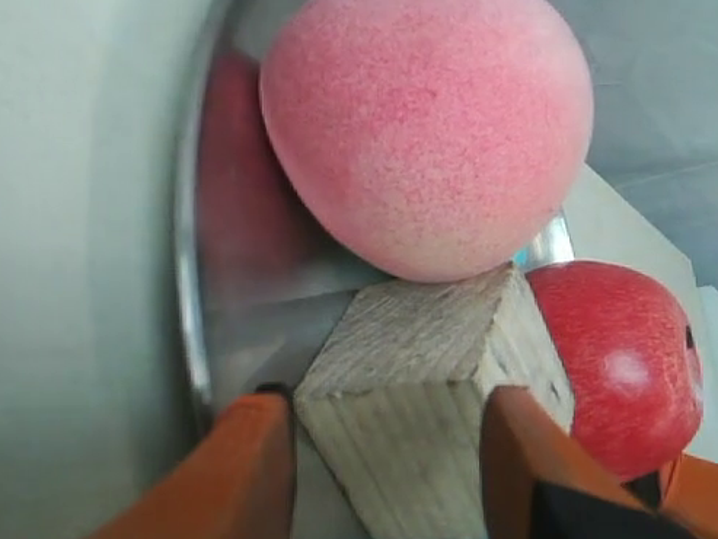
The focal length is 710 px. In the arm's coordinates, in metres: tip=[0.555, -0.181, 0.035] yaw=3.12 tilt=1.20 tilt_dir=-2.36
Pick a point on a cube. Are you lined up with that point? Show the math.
Cube: at (427, 395)
Going straight down, the gripper lands at: (169, 451)
Gap right in the picture ≈ 0.029 m
Gap up in the picture ≈ 0.012 m
Picture right, in the arm's axes = (cos(yaw), sin(yaw)) = (cos(3.12), sin(3.12)) = (-1.000, 0.022)
Picture up, in the arm's axes = (-sin(yaw), cos(yaw)) = (-0.022, -1.000)
Move = gap right × picture right + gap up × picture up = 0.029 × (-1.000, 0.022) + 0.012 × (-0.022, -1.000) = (-0.029, -0.011) m
Target = tip + move = (0.555, -0.181) + (-0.029, -0.011) = (0.526, -0.192) m
Distance to move = √((-0.029)² + (-0.011)²) = 0.031 m
Lined up (within 0.02 m)? 0.031 ≥ 0.02, so no
